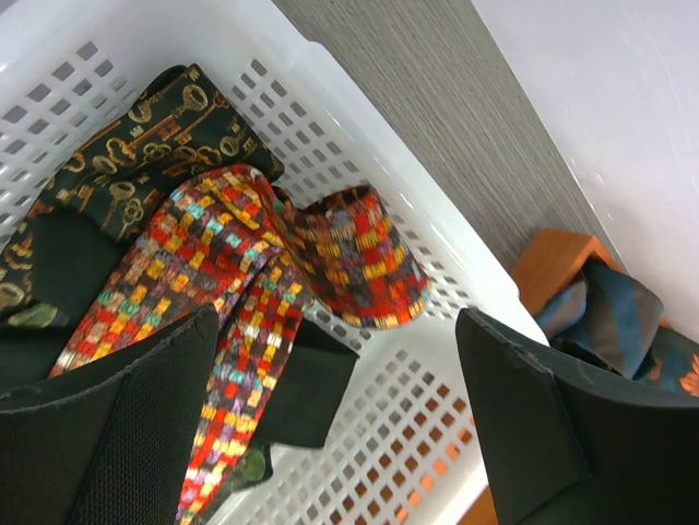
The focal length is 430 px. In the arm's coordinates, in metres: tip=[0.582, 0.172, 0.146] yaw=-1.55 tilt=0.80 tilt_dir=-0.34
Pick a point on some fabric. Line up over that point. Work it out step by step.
Fabric: at (232, 246)
Where the gripper would land: (281, 274)
Gap right in the image ≈ -0.028 m
Gap up in the image ≈ 0.018 m
Image right, in the arm's axes = (cos(yaw), sin(yaw)) = (cos(-1.55), sin(-1.55)) = (0.021, -1.000)
Image up, in the arm's axes = (-sin(yaw), cos(yaw)) = (1.000, 0.021)
Move = gap right × image right + gap up × image up = -0.028 × (0.021, -1.000) + 0.018 × (1.000, 0.021) = (0.017, 0.028) m
Goal = tip + move = (0.582, 0.172) + (0.017, 0.028) = (0.599, 0.200) m
Length of the move = √(0.017² + 0.028²) = 0.033 m
Already lined up (within 0.02 m)? 0.033 ≥ 0.02, so no
